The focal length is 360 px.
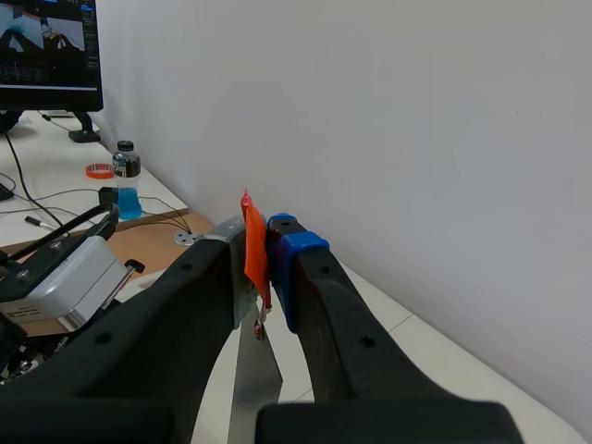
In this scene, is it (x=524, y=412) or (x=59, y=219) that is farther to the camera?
(x=59, y=219)

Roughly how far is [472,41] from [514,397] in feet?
1.598

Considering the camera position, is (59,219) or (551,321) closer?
(551,321)

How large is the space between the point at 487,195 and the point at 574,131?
13.2 centimetres

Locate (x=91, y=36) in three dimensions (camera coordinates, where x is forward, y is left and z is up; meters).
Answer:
(1.161, 0.683, 0.596)

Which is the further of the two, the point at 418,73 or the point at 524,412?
the point at 418,73

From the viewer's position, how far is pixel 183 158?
44.34 inches

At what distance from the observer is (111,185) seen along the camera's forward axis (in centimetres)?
116.1

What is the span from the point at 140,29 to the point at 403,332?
1.183m

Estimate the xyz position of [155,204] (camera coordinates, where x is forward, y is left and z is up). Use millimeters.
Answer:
(1115, 448, 45)

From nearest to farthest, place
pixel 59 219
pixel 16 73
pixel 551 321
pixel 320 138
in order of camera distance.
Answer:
pixel 551 321 → pixel 320 138 → pixel 59 219 → pixel 16 73

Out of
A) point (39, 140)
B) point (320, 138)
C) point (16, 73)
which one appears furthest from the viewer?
point (39, 140)

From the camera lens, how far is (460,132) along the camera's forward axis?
535mm

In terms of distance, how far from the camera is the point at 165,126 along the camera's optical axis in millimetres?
1162

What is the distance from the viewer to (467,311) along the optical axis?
1.933ft

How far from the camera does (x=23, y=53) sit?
1.077 meters

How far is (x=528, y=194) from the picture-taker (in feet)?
1.608

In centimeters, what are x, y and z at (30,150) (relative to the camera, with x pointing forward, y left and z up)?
(127.4, 96.7, 24.7)

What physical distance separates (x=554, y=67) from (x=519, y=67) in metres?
0.039

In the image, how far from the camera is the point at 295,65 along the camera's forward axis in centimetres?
72.7

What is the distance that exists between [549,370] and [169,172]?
1127mm

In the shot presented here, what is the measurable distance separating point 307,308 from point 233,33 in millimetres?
885

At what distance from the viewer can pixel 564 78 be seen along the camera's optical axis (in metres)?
0.436
